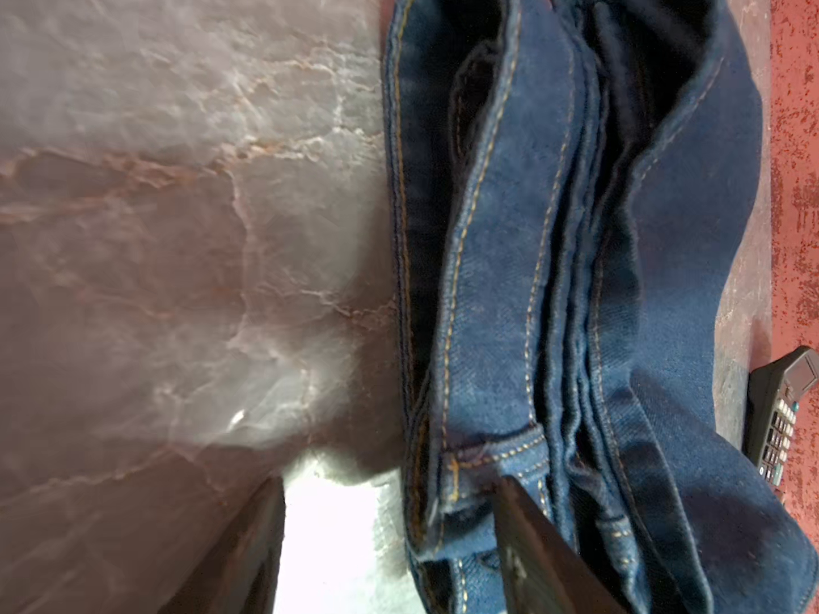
Question: In this image, how far are the gripper's fingertips from the denim? A rough figure will do.
Answer: 0.11 metres.

